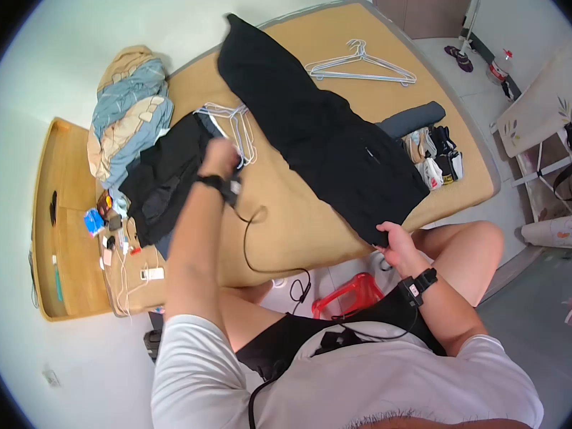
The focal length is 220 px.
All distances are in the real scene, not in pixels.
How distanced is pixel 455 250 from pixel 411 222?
0.517 ft

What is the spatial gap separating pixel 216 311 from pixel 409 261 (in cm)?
39.9

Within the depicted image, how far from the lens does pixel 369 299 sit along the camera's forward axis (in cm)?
67.3

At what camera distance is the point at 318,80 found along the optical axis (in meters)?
0.69

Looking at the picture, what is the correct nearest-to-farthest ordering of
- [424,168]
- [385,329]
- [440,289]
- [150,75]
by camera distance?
1. [440,289]
2. [385,329]
3. [424,168]
4. [150,75]

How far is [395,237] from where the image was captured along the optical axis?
454 millimetres

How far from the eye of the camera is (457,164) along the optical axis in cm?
50.0

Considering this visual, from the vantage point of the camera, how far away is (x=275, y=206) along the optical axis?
2.227 feet

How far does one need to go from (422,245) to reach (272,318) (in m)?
0.54

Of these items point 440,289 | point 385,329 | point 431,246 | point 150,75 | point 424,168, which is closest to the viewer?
point 440,289

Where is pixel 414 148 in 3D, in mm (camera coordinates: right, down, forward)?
(378, -197, 547)

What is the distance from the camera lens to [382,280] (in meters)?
0.89

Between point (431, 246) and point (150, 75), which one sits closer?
point (431, 246)

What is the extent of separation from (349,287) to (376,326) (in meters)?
0.46

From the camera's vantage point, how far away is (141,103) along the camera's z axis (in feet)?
2.54

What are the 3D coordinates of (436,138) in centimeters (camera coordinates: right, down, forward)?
(45.3, -23.5, 52.2)

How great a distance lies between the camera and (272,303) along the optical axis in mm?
1144

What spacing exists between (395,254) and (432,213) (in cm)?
22.0

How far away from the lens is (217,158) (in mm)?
484

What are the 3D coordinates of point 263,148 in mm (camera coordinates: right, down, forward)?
(-76, -223, 711)

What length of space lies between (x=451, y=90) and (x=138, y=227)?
4.608 feet
